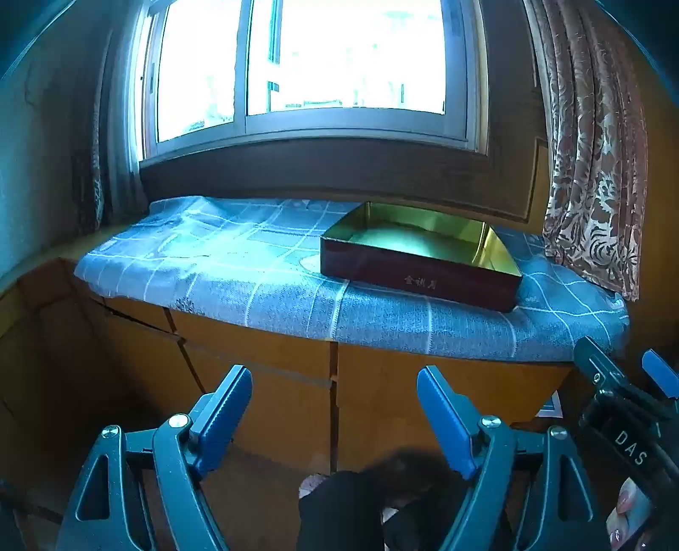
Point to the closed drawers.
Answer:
(293, 402)

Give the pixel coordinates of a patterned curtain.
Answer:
(594, 169)

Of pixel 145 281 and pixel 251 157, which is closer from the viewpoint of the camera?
pixel 145 281

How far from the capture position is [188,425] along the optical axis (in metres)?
0.07

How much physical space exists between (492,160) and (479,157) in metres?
0.05

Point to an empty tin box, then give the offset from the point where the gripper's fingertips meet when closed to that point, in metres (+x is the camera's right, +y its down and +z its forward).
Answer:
[419, 258], offset (0.103, -0.075, 0.174)

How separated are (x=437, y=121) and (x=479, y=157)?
0.20 metres

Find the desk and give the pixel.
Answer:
[263, 292]

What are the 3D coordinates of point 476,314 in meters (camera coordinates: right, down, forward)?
(0.175, 0.028, 0.288)

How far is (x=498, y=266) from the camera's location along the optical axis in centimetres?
37.0

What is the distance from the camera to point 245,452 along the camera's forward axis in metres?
0.72

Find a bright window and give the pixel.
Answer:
(296, 63)

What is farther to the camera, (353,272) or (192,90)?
(192,90)

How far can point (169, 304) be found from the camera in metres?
0.34

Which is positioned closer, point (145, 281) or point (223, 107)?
point (145, 281)

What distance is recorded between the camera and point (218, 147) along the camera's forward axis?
2.366 ft

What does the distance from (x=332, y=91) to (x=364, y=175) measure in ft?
1.32

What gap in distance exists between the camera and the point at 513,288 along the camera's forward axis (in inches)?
10.89

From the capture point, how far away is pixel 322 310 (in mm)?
298

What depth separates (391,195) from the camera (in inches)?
27.35

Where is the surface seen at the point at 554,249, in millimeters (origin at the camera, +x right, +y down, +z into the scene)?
(624, -121, 539)

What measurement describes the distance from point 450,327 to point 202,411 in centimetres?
26.3
